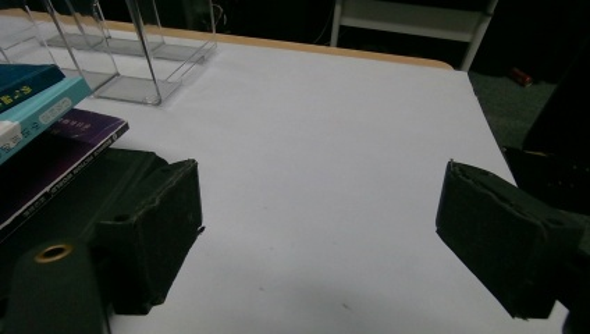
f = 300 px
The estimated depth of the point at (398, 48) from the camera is 205.4 cm.
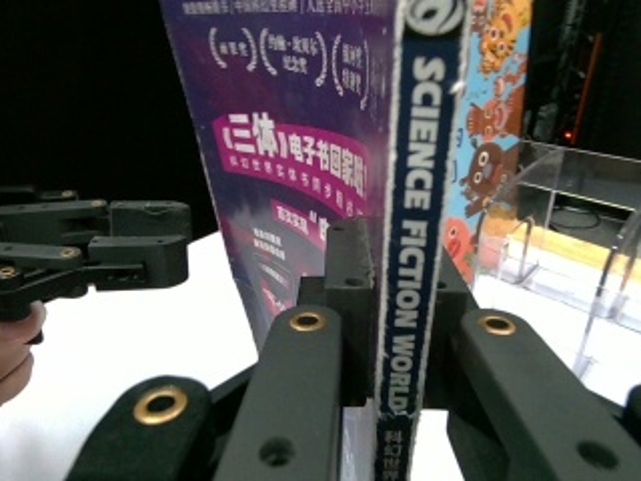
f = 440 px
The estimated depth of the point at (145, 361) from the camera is 35.3 cm.
